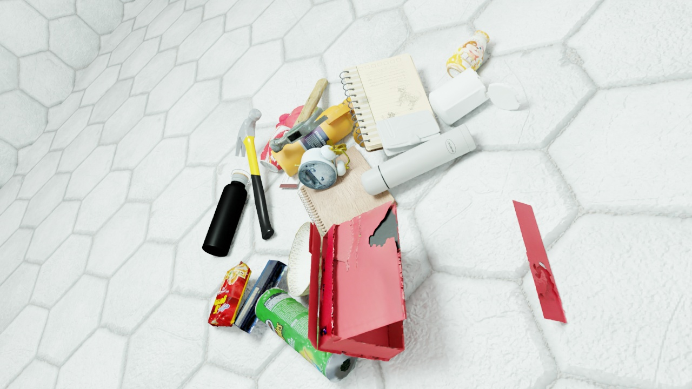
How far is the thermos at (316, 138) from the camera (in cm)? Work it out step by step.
Opposite edges: (277, 163), (350, 108)
Actual size across the view ~ 21.0 cm
Size in pixels = sqrt((350 - 277)**2 + (163 - 108)**2) = 91 px
Focal length ~ 500 px
Distance from the camera = focal length * actual size / size in pixels = 500 * 21.0 / 91 = 115.4 cm
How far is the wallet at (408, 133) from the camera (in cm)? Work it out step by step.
Opposite edges: (380, 140), (436, 121)
Actual size across the view ~ 11.6 cm
Size in pixels = sqrt((436 - 380)**2 + (140 - 121)**2) = 59 px
Distance from the camera = focal length * actual size / size in pixels = 500 * 11.6 / 59 = 98.3 cm
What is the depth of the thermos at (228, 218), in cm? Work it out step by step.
Opposite edges: (244, 171), (213, 255)
Actual size across the view ~ 22.0 cm
Size in pixels = sqrt((244 - 213)**2 + (255 - 171)**2) = 90 px
Distance from the camera = focal length * actual size / size in pixels = 500 * 22.0 / 90 = 122.2 cm
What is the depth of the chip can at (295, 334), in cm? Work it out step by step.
Opposite edges: (261, 295), (350, 371)
Actual size across the view ~ 20.8 cm
Size in pixels = sqrt((350 - 261)**2 + (371 - 295)**2) = 117 px
Distance from the camera = focal length * actual size / size in pixels = 500 * 20.8 / 117 = 88.9 cm
